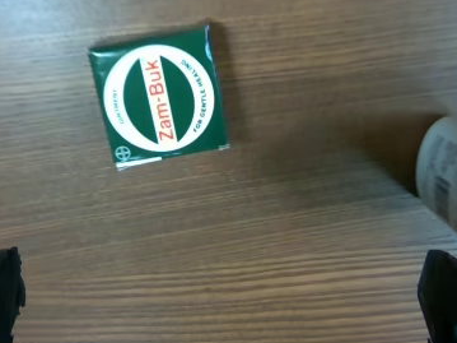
The gripper should point straight at the dark green box at <153, 70>. How far must it move in each in-plane direction? In cm, please.

3.5 cm to the left, then 0.4 cm up.

Please report the distance between the lens and the dark green box at <153, 70>. In cm, please.

20.8 cm.

